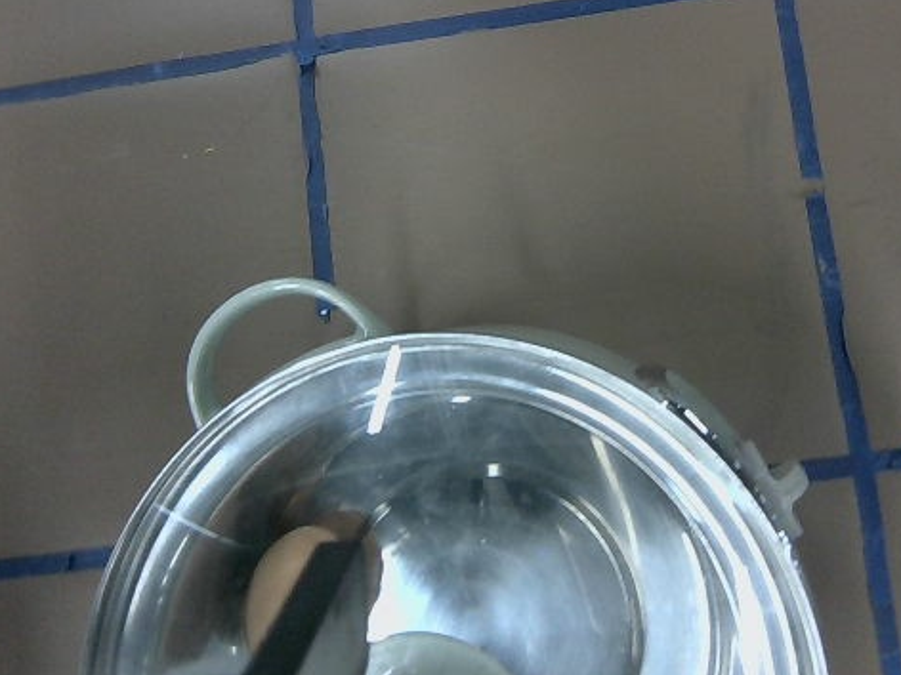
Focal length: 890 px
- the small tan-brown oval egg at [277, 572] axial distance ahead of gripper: 17.3 cm
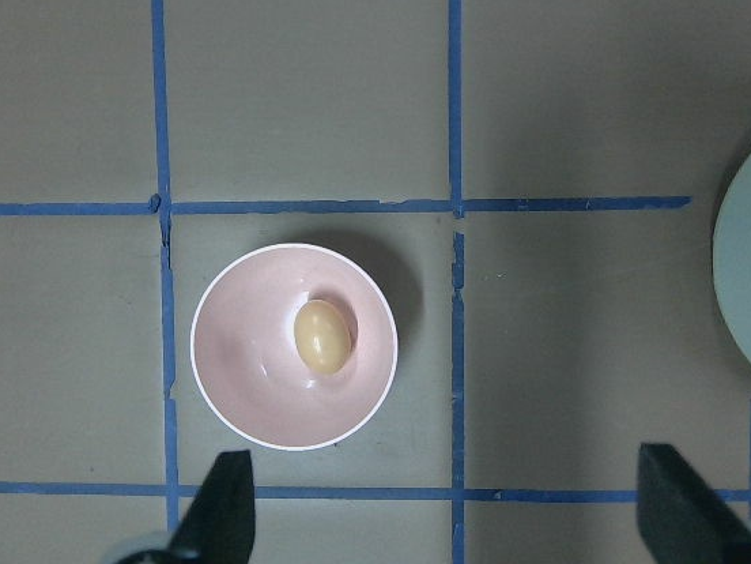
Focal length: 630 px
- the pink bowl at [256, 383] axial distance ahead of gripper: 32.5 cm
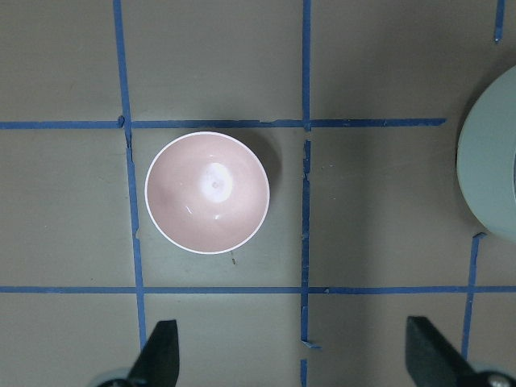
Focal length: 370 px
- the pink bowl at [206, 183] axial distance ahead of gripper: 35.2 cm
